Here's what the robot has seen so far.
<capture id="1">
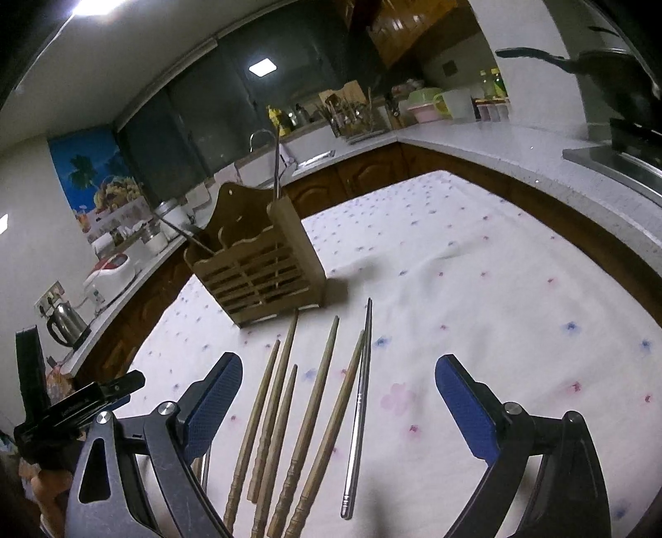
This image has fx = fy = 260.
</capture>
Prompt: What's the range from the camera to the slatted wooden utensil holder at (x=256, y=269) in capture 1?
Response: About 29.5cm

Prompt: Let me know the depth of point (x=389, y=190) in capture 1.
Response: About 57.3cm

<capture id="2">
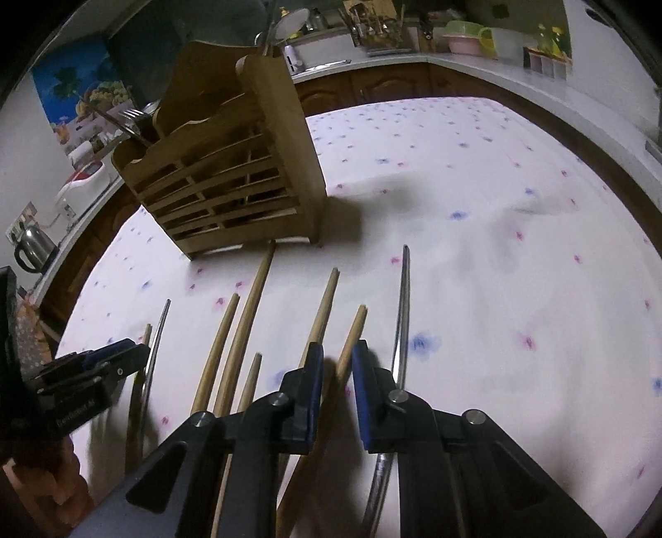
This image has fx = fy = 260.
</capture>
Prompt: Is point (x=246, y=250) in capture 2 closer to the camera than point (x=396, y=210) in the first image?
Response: Yes

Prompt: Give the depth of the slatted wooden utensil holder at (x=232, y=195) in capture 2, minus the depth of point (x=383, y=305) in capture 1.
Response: -11.1cm

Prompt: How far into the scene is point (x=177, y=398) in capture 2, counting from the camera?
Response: About 13.4cm

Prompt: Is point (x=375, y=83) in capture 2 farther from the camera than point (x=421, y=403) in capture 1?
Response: Yes

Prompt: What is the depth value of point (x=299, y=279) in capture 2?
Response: About 16.8cm

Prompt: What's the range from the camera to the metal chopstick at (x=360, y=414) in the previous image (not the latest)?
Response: About 18.0cm

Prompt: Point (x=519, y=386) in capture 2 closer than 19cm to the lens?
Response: Yes

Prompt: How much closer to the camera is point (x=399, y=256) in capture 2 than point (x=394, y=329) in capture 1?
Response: 7.9cm

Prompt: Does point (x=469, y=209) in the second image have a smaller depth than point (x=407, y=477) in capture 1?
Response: No

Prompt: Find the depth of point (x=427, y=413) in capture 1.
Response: About 15.7cm

